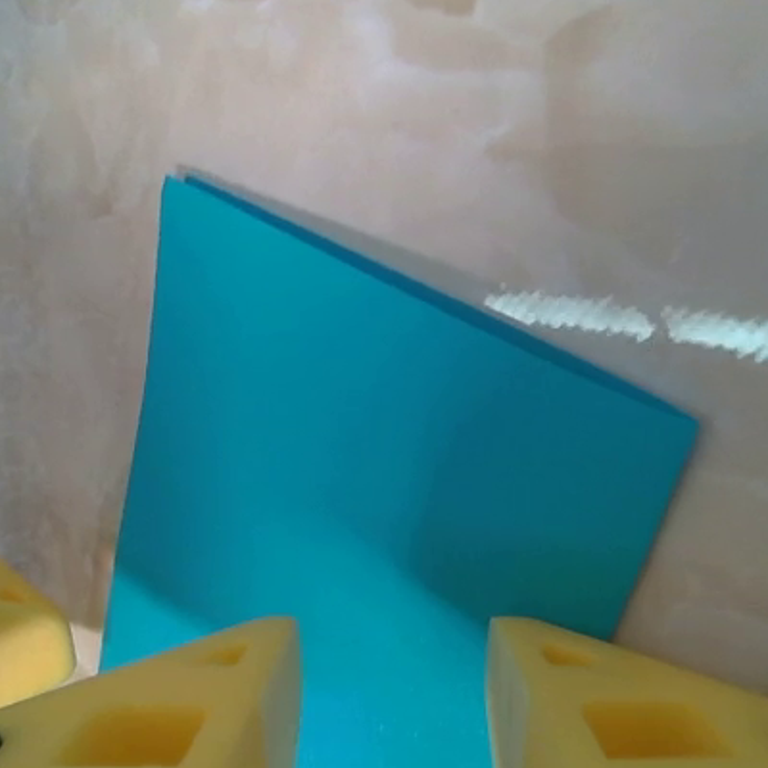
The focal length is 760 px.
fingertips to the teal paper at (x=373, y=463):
0.026 meters.
